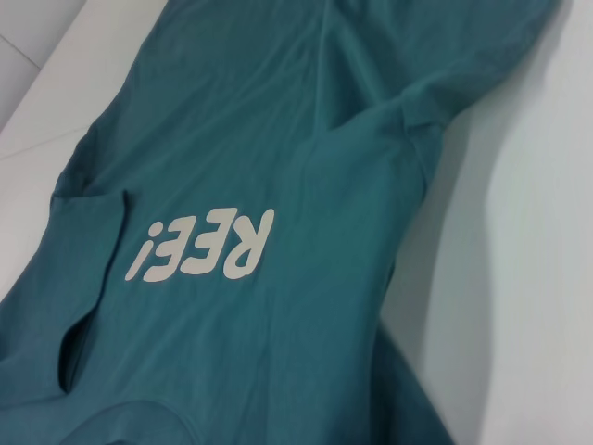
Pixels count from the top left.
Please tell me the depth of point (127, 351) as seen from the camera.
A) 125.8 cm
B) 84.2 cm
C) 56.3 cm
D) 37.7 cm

D

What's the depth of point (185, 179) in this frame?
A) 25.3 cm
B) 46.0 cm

B

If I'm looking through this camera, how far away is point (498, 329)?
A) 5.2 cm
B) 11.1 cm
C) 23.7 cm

C

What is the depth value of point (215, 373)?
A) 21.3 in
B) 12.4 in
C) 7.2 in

B

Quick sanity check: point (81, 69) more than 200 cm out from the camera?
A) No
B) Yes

A

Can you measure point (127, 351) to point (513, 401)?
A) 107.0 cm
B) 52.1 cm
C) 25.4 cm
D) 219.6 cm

C

